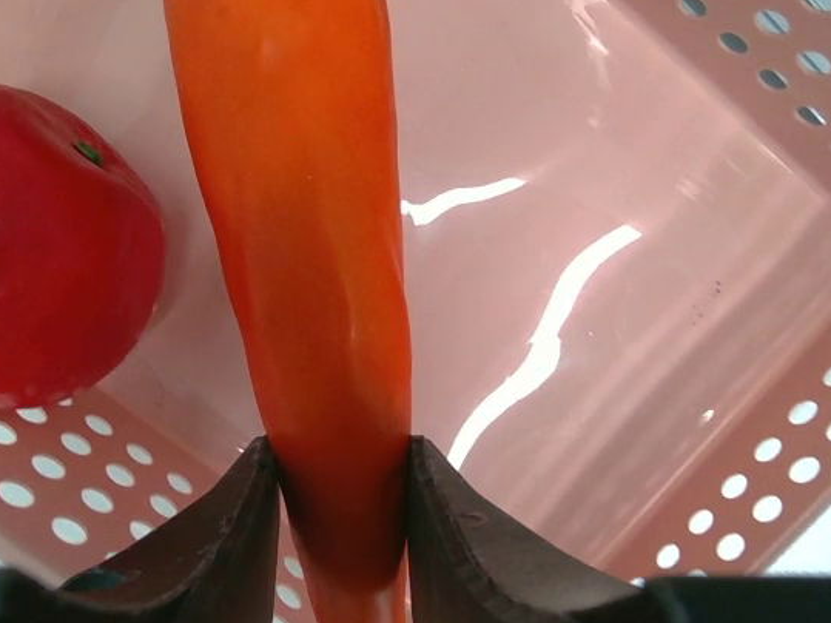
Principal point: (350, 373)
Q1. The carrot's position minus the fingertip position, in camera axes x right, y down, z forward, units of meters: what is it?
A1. (-0.008, -0.066, -0.049)

